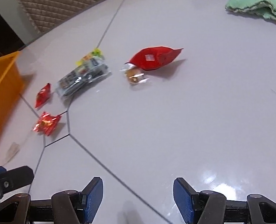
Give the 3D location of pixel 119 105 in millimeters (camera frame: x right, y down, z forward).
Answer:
(-24, -9, 286)

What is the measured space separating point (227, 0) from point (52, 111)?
36.9cm

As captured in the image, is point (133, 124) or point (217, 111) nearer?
point (217, 111)

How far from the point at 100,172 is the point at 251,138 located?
166 mm

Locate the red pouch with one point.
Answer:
(156, 58)

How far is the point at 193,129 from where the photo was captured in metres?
0.228

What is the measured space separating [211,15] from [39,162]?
1.171ft

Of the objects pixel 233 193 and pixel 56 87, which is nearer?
pixel 233 193

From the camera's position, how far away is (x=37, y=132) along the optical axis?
0.986 feet

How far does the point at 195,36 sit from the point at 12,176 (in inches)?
11.93

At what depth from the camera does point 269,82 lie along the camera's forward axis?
0.226 meters

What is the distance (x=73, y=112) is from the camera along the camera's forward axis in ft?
1.015

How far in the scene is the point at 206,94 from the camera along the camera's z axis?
0.248m

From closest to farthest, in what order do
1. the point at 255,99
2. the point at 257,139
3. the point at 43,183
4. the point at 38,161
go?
the point at 257,139, the point at 255,99, the point at 43,183, the point at 38,161

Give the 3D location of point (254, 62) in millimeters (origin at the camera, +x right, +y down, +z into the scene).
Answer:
(149, -66, 251)

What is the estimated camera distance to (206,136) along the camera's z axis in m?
0.219

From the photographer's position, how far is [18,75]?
0.392 m

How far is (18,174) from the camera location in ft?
0.591
